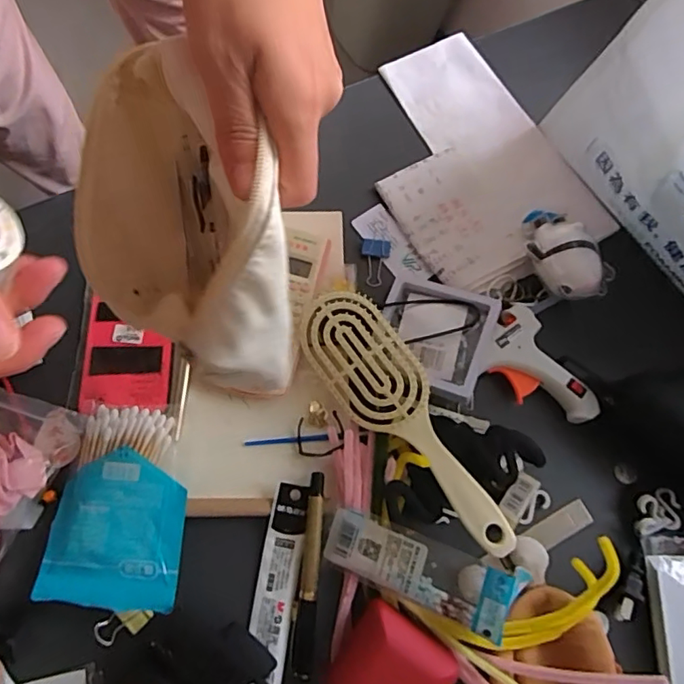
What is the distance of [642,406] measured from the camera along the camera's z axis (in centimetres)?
48.3

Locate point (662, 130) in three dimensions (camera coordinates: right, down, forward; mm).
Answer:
(248, -166, 438)

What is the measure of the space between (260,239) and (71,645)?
0.343 metres

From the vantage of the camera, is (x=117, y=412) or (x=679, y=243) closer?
(x=117, y=412)

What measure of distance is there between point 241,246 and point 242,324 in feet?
0.123

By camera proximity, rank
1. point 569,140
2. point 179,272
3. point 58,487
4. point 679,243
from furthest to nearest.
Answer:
point 569,140 > point 679,243 > point 58,487 > point 179,272

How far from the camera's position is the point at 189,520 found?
39.5 cm

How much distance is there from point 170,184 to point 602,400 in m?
0.384

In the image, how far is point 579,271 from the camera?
0.494 metres

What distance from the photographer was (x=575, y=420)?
47.8 centimetres

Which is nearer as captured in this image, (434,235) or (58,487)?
(58,487)

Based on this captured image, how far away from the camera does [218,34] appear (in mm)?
192

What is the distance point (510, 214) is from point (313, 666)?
41.6cm

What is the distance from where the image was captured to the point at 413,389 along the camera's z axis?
16.93 inches

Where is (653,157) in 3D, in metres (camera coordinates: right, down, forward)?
(0.250, -0.151, 0.455)

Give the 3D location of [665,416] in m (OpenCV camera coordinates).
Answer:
(0.263, 0.059, 0.477)

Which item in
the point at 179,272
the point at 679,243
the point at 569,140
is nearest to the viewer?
the point at 179,272

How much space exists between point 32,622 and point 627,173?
0.590 m

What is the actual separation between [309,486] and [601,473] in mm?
246

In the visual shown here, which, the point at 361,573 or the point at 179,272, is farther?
the point at 361,573

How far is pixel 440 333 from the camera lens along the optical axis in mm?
465

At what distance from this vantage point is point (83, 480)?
39.7cm

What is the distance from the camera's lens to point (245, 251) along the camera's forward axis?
0.225 metres
